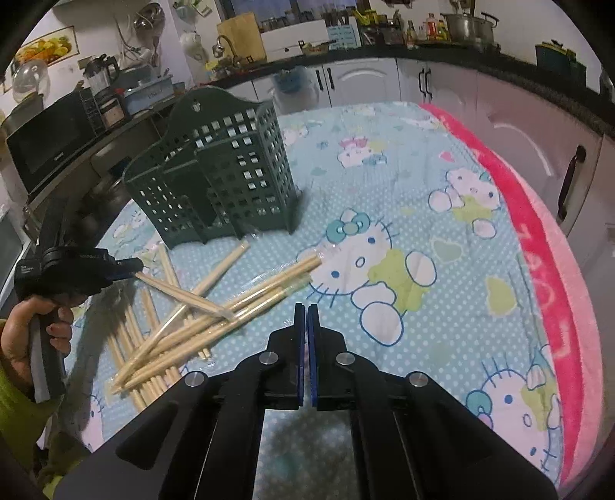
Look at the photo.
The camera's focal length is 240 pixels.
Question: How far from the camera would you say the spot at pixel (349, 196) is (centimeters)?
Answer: Around 25.0cm.

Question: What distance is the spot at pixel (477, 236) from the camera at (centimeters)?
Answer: Maybe 17.3cm.

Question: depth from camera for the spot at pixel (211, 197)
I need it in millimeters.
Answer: Close to 215mm.

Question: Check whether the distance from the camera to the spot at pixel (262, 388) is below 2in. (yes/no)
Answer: no

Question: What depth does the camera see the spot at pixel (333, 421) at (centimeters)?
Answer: 11.1cm or so.

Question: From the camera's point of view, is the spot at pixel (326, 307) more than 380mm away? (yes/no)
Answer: no

